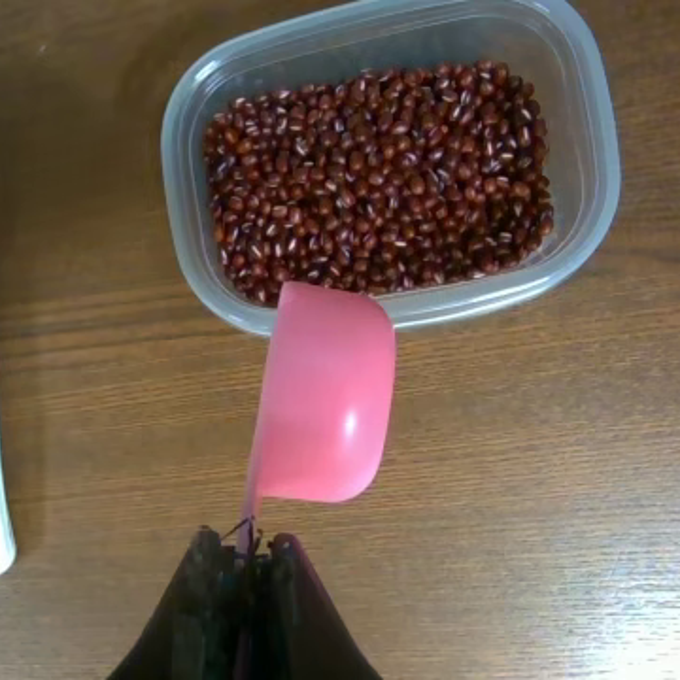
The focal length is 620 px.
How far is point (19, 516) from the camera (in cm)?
33.1
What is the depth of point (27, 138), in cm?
33.5
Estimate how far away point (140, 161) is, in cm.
32.2
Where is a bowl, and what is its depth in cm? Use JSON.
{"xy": [378, 34], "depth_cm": 23.3}
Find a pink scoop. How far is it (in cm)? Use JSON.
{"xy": [331, 356], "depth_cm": 10.9}
